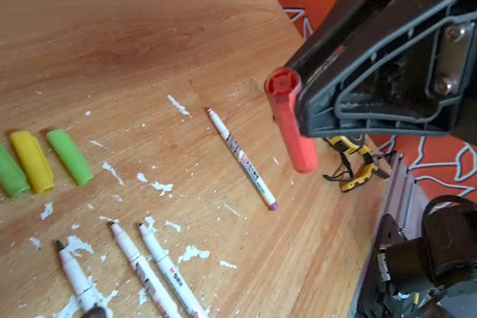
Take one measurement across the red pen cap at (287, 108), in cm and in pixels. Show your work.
True span ≈ 3.9 cm
Edges: (279, 68), (302, 173)
Span in pixels = sqrt((302 - 279)^2 + (173 - 68)^2) = 107 px
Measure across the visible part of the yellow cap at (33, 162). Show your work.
True span ≈ 4.3 cm
Edges: (18, 131), (47, 191)
Span in pixels = sqrt((47 - 18)^2 + (191 - 131)^2) = 67 px
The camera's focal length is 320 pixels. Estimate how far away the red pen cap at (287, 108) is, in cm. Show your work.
Depth = focal length * true span / span in pixels = 320 * 3.9 / 107 = 11.7 cm
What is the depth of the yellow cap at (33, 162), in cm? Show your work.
Depth = focal length * true span / span in pixels = 320 * 4.3 / 67 = 20.5 cm
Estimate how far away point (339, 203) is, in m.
0.47
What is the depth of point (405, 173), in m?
0.70
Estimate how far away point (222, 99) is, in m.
0.39
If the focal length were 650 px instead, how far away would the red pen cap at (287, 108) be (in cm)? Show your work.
Depth = focal length * true span / span in pixels = 650 * 3.9 / 107 = 23.7 cm
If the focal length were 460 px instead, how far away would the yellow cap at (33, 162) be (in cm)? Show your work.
Depth = focal length * true span / span in pixels = 460 * 4.3 / 67 = 29.5 cm
